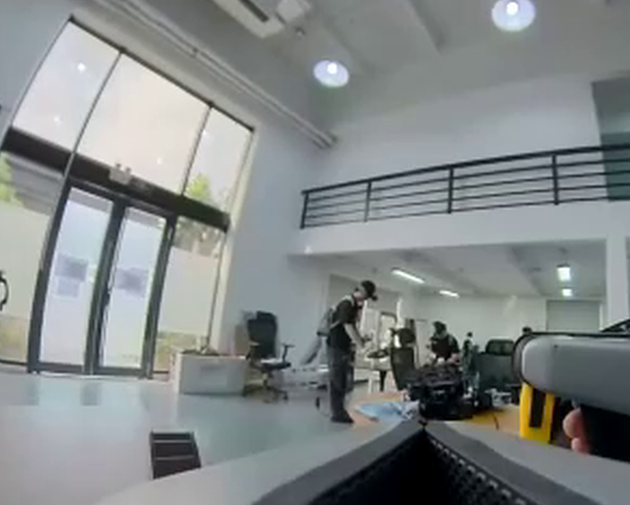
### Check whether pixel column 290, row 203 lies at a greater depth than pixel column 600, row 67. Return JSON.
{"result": true}

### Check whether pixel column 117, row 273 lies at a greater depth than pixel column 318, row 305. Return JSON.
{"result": false}

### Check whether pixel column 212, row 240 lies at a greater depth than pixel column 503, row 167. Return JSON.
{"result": true}

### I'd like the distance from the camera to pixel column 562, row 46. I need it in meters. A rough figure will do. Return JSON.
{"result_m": 3.3}

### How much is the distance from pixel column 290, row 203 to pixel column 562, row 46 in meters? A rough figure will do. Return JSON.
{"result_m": 5.0}

